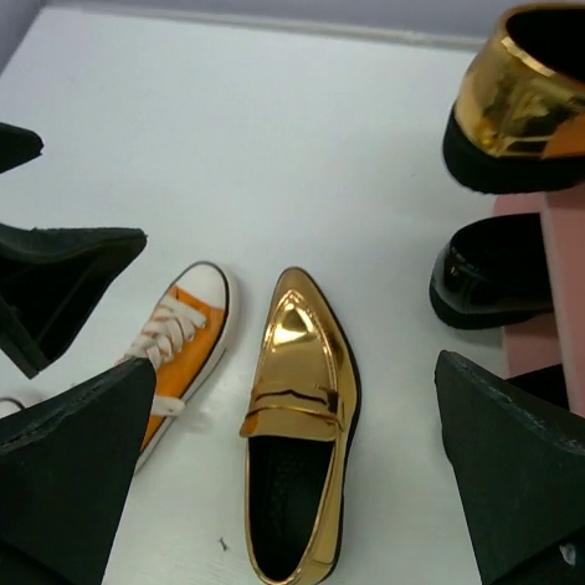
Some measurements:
Operator: Hey, quick one: is the shiny gold loafer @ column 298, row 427 or the orange sneaker closer to the gripper's fingertips?
[A] the orange sneaker [B] the shiny gold loafer
Robot: [B] the shiny gold loafer
Operator: Would reaching the glossy black shoe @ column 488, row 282 require the gripper fingertips to move farther than 30 in in a straight line?
[A] No [B] Yes
Robot: [A] No
